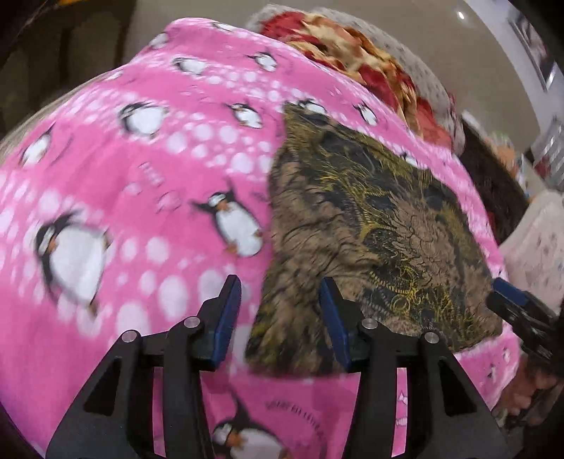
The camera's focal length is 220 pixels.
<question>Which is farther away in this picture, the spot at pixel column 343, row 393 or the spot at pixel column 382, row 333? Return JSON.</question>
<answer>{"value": "spot at pixel column 343, row 393"}</answer>
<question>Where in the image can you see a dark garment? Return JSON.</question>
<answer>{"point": [370, 219]}</answer>
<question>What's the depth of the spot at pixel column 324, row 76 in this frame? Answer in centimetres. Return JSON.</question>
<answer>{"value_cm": 27.8}</answer>
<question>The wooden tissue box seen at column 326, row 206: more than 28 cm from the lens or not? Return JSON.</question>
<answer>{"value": null}</answer>
